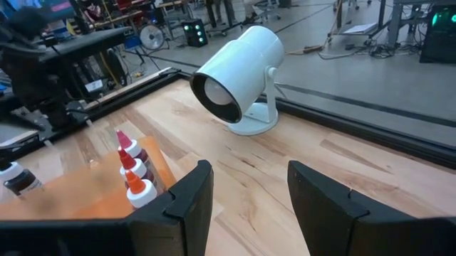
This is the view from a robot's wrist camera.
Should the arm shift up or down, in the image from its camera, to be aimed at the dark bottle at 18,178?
Shift down, then it points at the dark bottle at 18,178.
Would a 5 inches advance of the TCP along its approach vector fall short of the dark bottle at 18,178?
Yes
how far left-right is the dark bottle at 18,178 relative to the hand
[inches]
13.1 inches left to line up with the dark bottle at 18,178.
